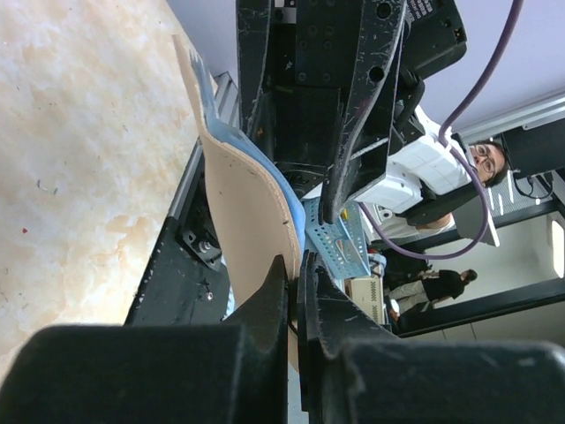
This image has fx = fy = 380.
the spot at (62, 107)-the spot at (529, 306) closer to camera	the spot at (62, 107)
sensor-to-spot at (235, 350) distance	3.4 centimetres
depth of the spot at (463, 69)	64.8 centimetres
